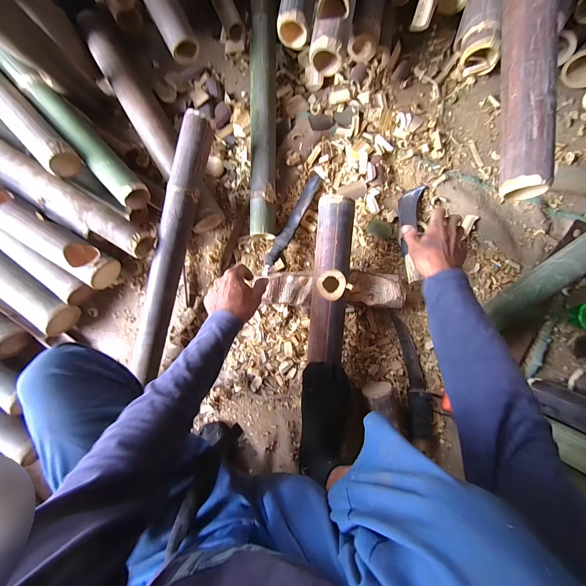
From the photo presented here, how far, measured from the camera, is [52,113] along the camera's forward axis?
53.3cm

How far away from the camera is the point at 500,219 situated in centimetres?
59.9

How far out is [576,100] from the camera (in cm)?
59.3

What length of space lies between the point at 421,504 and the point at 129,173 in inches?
26.68

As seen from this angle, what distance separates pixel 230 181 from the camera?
0.641m

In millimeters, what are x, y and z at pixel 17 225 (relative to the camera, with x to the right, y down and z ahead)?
(-570, -139, 549)

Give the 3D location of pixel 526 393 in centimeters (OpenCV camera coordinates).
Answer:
(27.9, 12.0, 31.7)

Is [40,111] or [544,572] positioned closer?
[544,572]

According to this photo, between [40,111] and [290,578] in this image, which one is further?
[40,111]

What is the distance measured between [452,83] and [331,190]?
37.5 centimetres

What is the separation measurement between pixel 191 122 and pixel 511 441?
26.78 inches

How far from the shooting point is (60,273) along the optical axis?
1.886ft

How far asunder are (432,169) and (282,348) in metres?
0.542

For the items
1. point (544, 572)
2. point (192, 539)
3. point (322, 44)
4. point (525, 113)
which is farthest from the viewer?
point (322, 44)

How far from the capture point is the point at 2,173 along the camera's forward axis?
0.556 meters

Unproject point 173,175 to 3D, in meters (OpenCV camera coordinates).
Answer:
(-0.233, -0.229, 0.519)

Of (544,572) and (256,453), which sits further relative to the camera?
(256,453)

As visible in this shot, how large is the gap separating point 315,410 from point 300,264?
0.316 metres

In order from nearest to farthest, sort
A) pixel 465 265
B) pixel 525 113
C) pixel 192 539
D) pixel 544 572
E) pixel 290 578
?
pixel 544 572 < pixel 290 578 < pixel 192 539 < pixel 525 113 < pixel 465 265

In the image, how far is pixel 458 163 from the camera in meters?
0.621

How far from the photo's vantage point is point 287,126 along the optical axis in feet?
2.012

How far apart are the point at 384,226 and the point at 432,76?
0.372m

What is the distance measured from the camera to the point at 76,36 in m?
0.586
